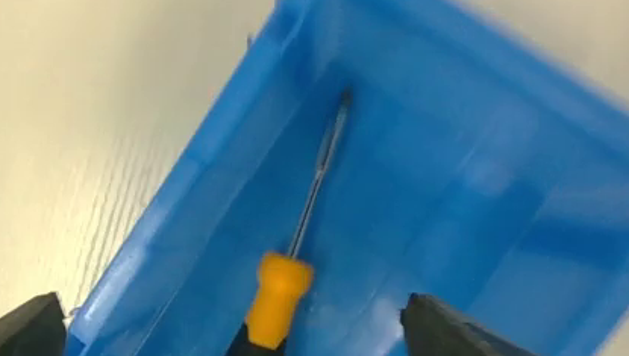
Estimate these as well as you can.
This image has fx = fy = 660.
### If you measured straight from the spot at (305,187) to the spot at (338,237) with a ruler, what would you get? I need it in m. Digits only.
0.029

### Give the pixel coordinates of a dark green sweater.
can't see any dark green sweater

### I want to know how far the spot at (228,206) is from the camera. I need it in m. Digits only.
0.316

